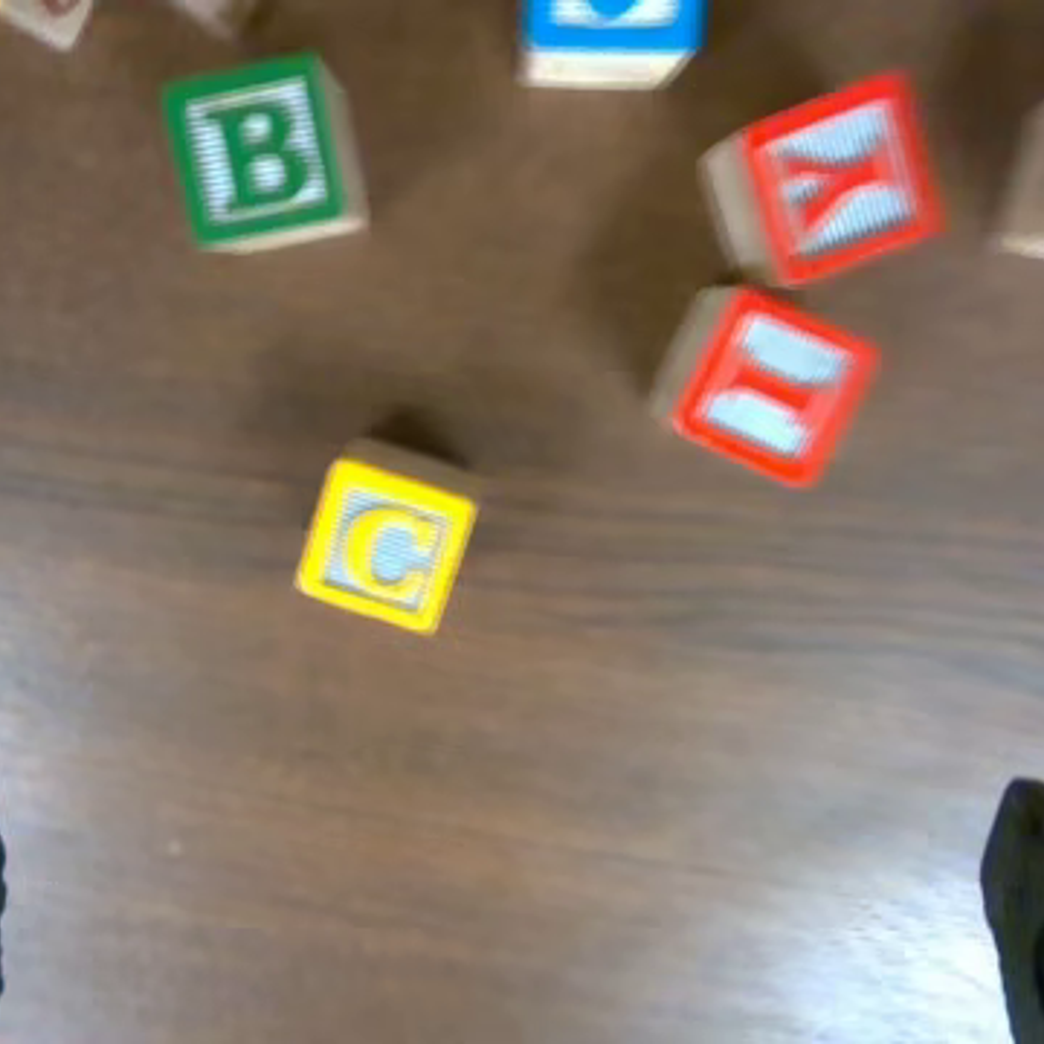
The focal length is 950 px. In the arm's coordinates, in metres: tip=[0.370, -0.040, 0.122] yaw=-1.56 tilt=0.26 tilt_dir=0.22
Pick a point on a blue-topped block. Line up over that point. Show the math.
Blue-topped block: at (590, 47)
Spot straight below the gripper: (490, 554)
Offset right in the image ≈ 0.018 m
Offset up in the image ≈ 0.102 m
Image right, in the arm's axes = (cos(yaw), sin(yaw)) = (cos(-1.56), sin(-1.56)) = (0.011, -1.000)
Image up, in the arm's axes = (-sin(yaw), cos(yaw)) = (1.000, 0.011)
Move = offset right × image right + offset up × image up = 0.018 × (0.011, -1.000) + 0.102 × (1.000, 0.011) = (0.102, -0.017) m
New position = tip + move = (0.370, -0.040) + (0.102, -0.017) = (0.472, -0.057) m
Distance to move = √(0.102² + (-0.017)²) = 0.103 m
Lined up before moving (within 0.02 m)? 0.103 ≥ 0.02, so no
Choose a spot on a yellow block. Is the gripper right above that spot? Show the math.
Yellow block: at (390, 532)
Spot straight below the gripper: (490, 554)
Offset right in the image ≈ -0.020 m
Offset up in the image ≈ 0.011 m
Image right, in the arm's axes = (cos(yaw), sin(yaw)) = (cos(-1.56), sin(-1.56)) = (0.011, -1.000)
Image up, in the arm's axes = (-sin(yaw), cos(yaw)) = (1.000, 0.011)
Move = offset right × image right + offset up × image up = -0.020 × (0.011, -1.000) + 0.011 × (1.000, 0.011) = (0.011, 0.020) m
New position = tip + move = (0.370, -0.040) + (0.011, 0.020) = (0.381, -0.020) m
Distance to move = √(0.011² + 0.020²) = 0.023 m
Lined up (within 0.02 m)? 0.023 ≥ 0.02, so no
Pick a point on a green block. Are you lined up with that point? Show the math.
Green block: at (262, 134)
Spot straight below the gripper: (490, 554)
Offset right in the image ≈ -0.042 m
Offset up in the image ≈ 0.087 m
Image right, in the arm's axes = (cos(yaw), sin(yaw)) = (cos(-1.56), sin(-1.56)) = (0.011, -1.000)
Image up, in the arm's axes = (-sin(yaw), cos(yaw)) = (1.000, 0.011)
Move = offset right × image right + offset up × image up = -0.042 × (0.011, -1.000) + 0.087 × (1.000, 0.011) = (0.087, 0.043) m
New position = tip + move = (0.370, -0.040) + (0.087, 0.043) = (0.457, 0.003) m
Distance to move = √(0.087² + 0.043²) = 0.097 m
Lined up (within 0.02 m)? 0.097 ≥ 0.02, so no
